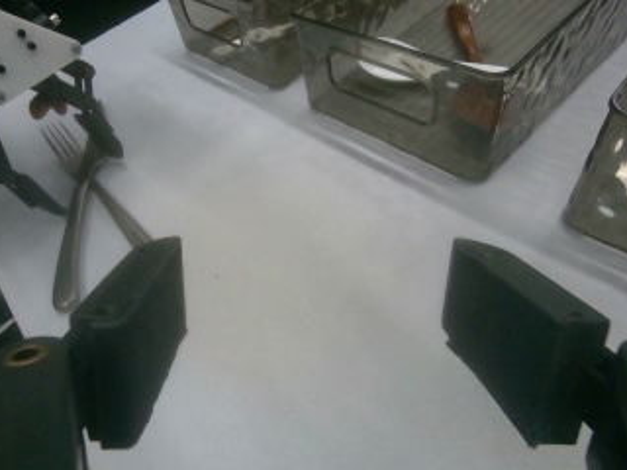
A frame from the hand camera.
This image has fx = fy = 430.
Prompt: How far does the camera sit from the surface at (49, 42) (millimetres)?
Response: 228 mm

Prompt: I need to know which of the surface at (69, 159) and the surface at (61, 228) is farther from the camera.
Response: the surface at (69, 159)

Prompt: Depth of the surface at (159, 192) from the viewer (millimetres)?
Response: 309 mm

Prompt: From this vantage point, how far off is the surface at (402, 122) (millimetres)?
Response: 275 mm

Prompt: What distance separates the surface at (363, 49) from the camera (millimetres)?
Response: 255 mm

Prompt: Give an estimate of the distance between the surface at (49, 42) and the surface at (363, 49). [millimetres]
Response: 181 mm

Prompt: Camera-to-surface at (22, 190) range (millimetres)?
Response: 276 mm

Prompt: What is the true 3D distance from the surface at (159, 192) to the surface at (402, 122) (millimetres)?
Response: 178 mm

